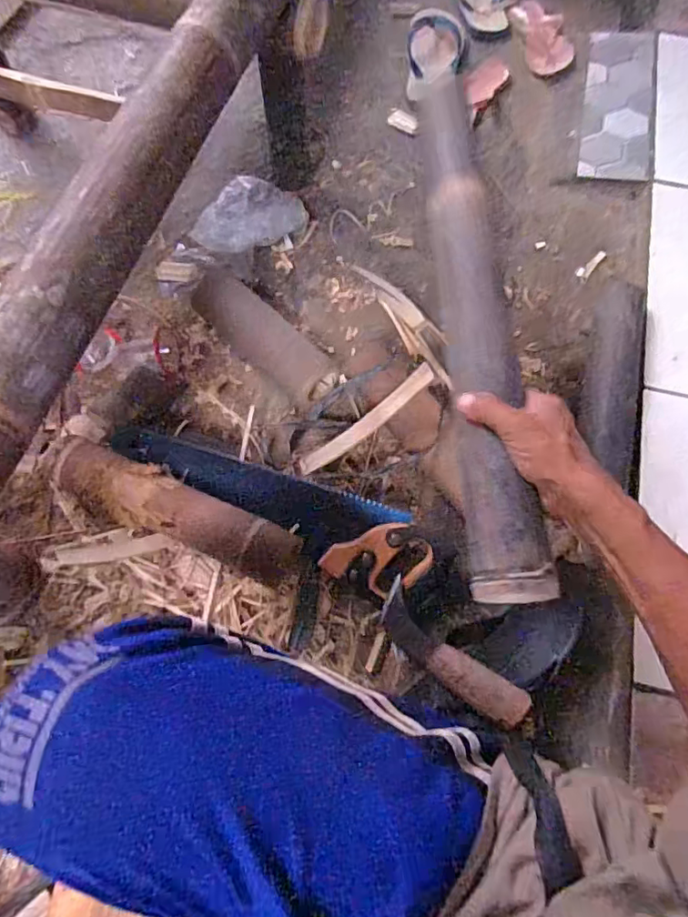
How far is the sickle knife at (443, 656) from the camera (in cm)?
63.5
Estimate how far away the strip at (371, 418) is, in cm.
71.1
